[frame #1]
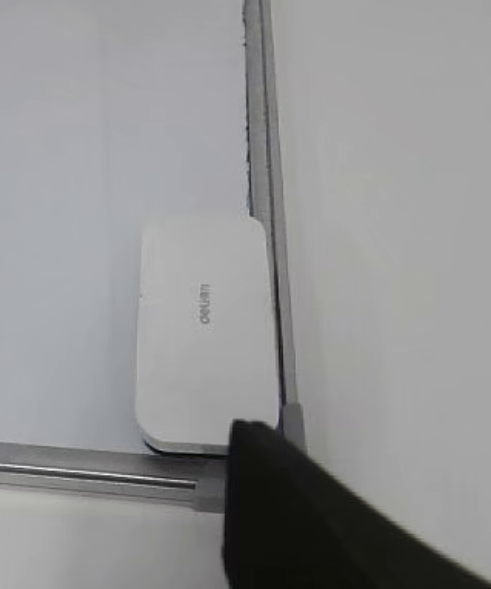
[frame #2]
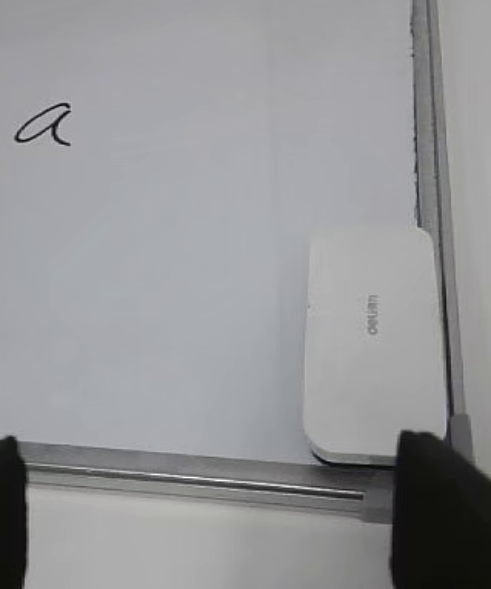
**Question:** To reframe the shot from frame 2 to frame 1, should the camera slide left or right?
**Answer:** right

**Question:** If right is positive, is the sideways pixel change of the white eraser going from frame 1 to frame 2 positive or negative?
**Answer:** positive

